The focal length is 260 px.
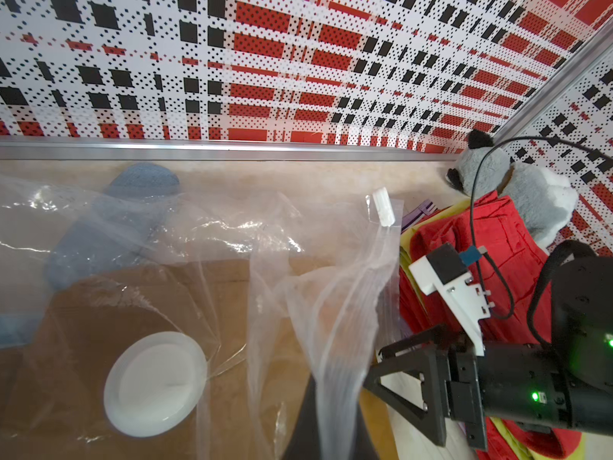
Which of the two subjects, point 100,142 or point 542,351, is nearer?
point 542,351

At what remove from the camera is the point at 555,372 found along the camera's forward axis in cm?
17.6

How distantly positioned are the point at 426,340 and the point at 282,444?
0.169 meters

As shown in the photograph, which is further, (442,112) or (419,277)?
(442,112)

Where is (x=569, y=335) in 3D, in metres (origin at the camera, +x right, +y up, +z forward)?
(0.172, -0.065, 0.155)

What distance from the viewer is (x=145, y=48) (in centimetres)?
32.8

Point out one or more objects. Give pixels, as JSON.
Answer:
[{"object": "vacuum bag", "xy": [234, 223]}]

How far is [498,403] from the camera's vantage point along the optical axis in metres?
0.189

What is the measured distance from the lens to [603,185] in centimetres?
51.2

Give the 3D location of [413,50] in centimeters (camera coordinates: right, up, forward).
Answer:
(18.5, 29.0, 42.7)

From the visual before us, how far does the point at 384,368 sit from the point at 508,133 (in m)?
0.734

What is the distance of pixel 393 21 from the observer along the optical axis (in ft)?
1.238

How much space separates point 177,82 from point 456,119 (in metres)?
0.592

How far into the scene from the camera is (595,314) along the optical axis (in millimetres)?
141

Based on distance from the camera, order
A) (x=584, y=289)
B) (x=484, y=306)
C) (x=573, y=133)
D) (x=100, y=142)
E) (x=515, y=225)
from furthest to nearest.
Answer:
(x=573, y=133) > (x=100, y=142) > (x=515, y=225) > (x=484, y=306) > (x=584, y=289)

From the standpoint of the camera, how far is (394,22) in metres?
0.379

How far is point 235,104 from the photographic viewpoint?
0.426 metres
